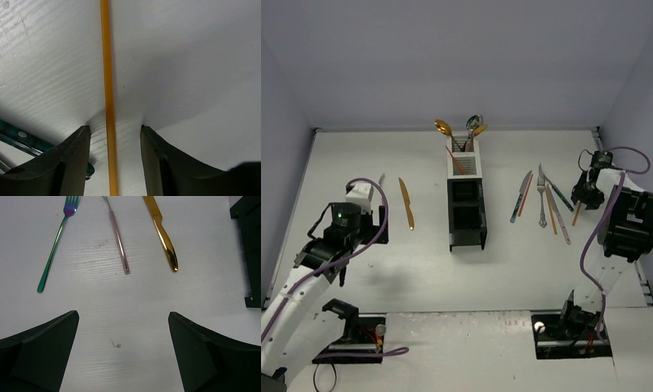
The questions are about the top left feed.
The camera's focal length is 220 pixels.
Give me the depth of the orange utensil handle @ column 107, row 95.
5.4 inches
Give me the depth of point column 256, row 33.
5.1 inches
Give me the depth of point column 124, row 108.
5.7 inches
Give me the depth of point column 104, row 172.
6.5 inches
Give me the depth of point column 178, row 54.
5.2 inches
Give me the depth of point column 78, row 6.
4.6 inches
